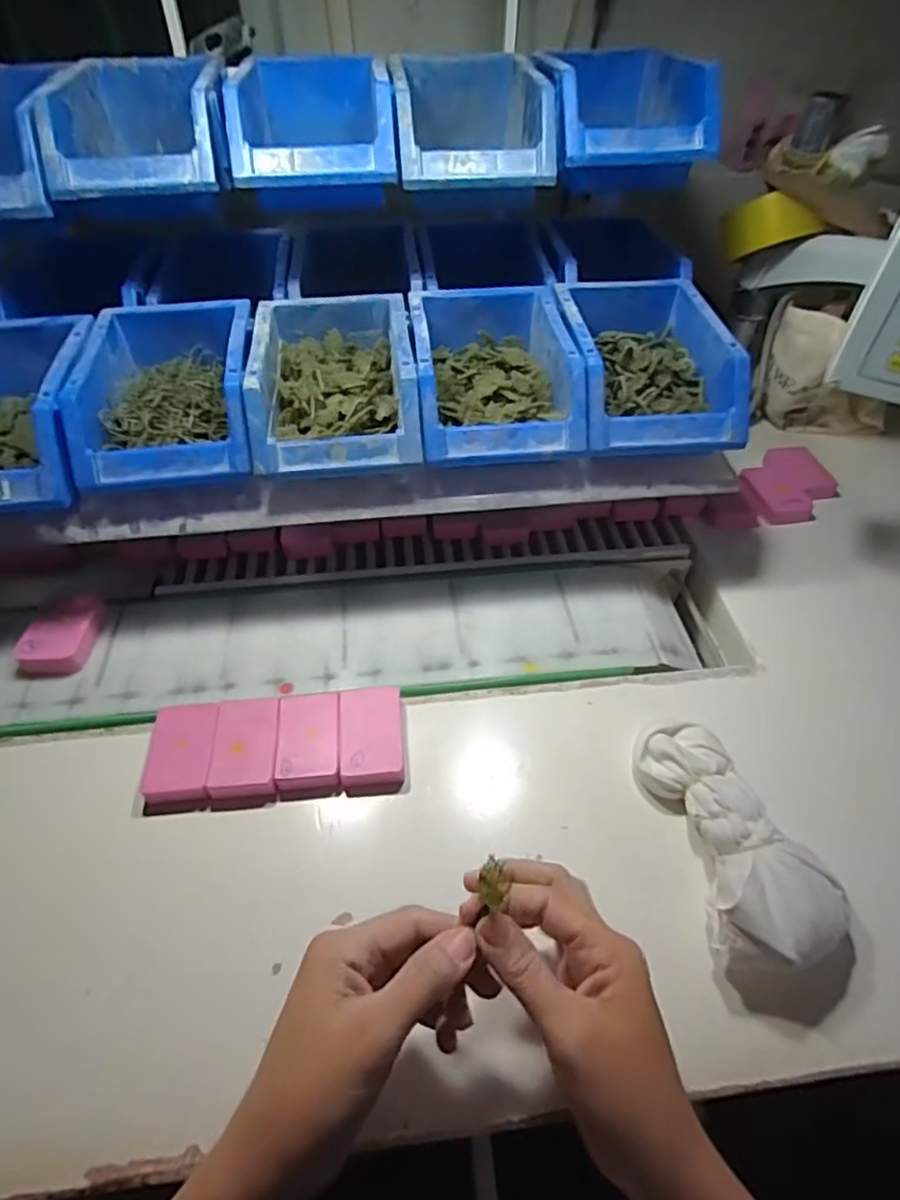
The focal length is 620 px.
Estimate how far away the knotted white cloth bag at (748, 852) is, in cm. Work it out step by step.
Edges: (689, 723), (799, 969)
Physical size ≈ 17.0 cm
Size in pixels = √((799 - 689)² + (969 - 723)²) = 269 px
Distance = focal length · physical size / size in pixels = 620 · 17.0 / 269 = 39.2 cm
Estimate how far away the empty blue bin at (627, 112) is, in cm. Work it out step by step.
Edges: (537, 66), (720, 67)
Physical size ≈ 15.7 cm
Size in pixels = √((720 - 537)² + (67 - 66)²) = 183 px
Distance = focal length · physical size / size in pixels = 620 · 15.7 / 183 = 53.2 cm
